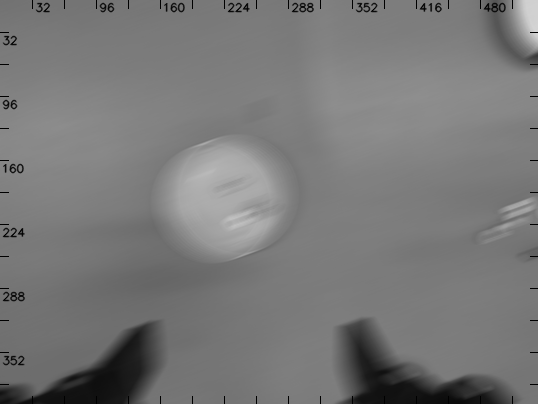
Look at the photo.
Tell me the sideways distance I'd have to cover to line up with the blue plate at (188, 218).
Around 5.2 inches to the left.
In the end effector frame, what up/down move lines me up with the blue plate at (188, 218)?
Shift 0.2 inches up to line up.
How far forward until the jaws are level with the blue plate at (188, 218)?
Around 15.5 inches forward.
